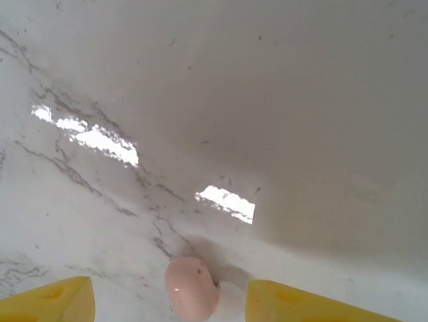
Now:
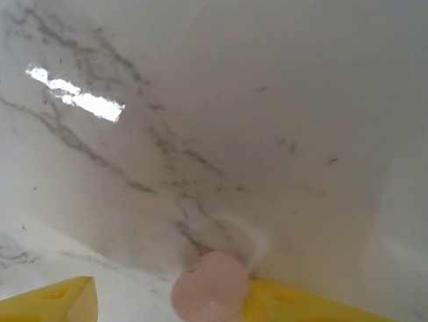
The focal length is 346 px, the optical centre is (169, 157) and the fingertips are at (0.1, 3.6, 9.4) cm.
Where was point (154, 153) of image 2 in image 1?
[135, 186]
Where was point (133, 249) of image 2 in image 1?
[122, 261]
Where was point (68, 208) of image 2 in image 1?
[72, 230]
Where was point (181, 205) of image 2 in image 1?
[156, 225]
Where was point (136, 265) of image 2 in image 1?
[125, 274]
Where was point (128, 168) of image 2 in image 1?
[116, 198]
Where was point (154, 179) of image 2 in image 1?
[136, 206]
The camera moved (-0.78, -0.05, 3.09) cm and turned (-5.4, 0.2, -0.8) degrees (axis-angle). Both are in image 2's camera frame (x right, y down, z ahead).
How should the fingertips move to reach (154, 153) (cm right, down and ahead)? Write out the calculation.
Match in image 1: (135, 186)
Lens distortion: small
Corrected for the turn = (135, 186) rotated by (5.4, -0.2, 0.8) degrees = (134, 153)
Disparity in x = 134 − 154 = -20 px
Pixels from centre = 134 − 169 = -35 px
Depth = (focal length × move right − pixels from centre × move ahead) / disparity = (346 × (-0.78) − (-35) × 3.09) / (-20) = (-269.88 − (-108.15)) / (-20) = -161.73 / (-20) = 8.1 cm
Right of the camera = (x − centre x) × depth / focal length = (154 − 169) × 8.1 / 346 = -0.4 cm
Down from the camera = (y − centre y) × depth / focal length = (153 − 157) × 8.1 / 346 = -0.1 cm
Offset = (right, down, depth) − fingertips = (-0.4, -0.1, 8.1) − (0.1, 3.6, 9.4) = (-0.5, -3.7, -1.3) cm
Would closing now pinch that exact spot? no
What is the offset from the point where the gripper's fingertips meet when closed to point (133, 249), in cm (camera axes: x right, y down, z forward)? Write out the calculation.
Match in image 1: (122, 261)
Lens distortion: small
Corrected for the turn = (122, 261) rotated by (5.4, -0.2, 0.8) degrees = (121, 226)
Disparity in y = 226 − 249 = -23 px
Pixels from centre = 226 − 157 = 69 px
Depth = (focal length × move down − pixels from centre × move ahead) / disparity = (346 × (-0.05) − 69 × 3.09) / (-23) = (-17.3 − 213.21) / (-23) = -230.51 / (-23) = 10.0 cm
Right of the camera = (x − centre x) × depth / focal length = (133 − 169) × 10.0 / 346 = -1.0 cm
Down from the camera = (y − centre y) × depth / focal length = (249 − 157) × 10.0 / 346 = 2.7 cm
Offset = (right, down, depth) − fingertips = (-1.0, 2.7, 10.0) − (0.1, 3.6, 9.4) = (-1.1, -0.9, 0.6) cm
Would closing now pinch that exact spot? maybe
